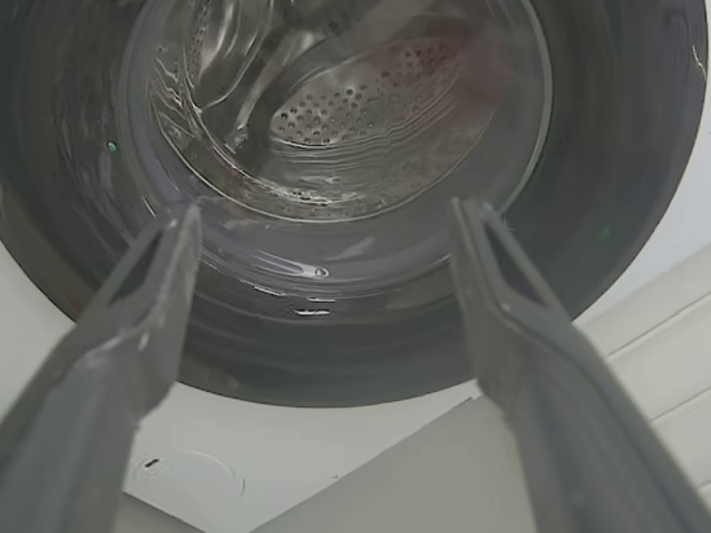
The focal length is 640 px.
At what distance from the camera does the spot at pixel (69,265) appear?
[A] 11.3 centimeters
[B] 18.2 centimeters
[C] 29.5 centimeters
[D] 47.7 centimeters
D
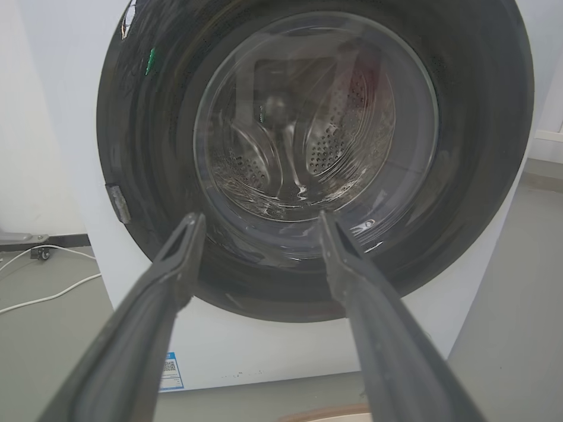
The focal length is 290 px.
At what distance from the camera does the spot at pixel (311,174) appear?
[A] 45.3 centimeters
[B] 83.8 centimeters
A
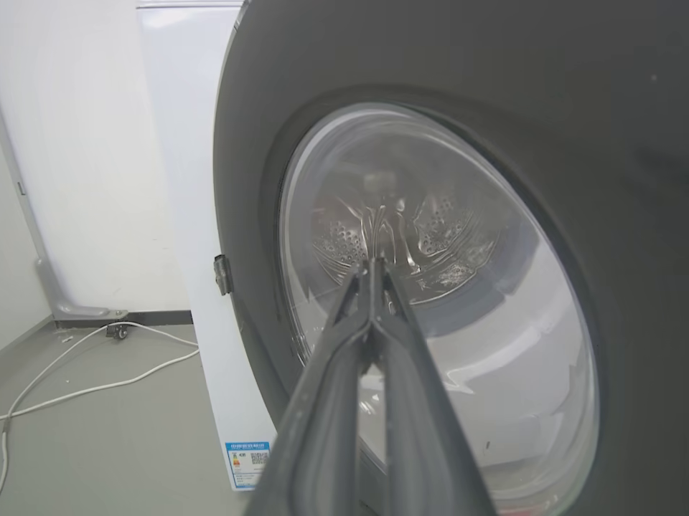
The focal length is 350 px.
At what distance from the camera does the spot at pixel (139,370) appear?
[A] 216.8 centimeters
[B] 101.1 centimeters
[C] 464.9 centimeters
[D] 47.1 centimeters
B
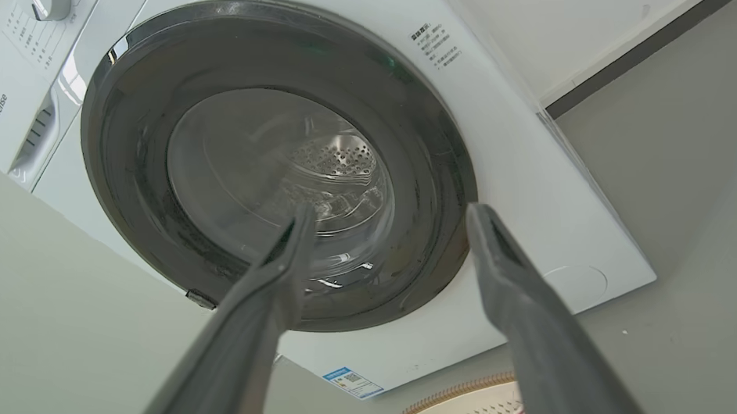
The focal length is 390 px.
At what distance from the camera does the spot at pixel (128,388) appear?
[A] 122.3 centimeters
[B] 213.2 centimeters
A
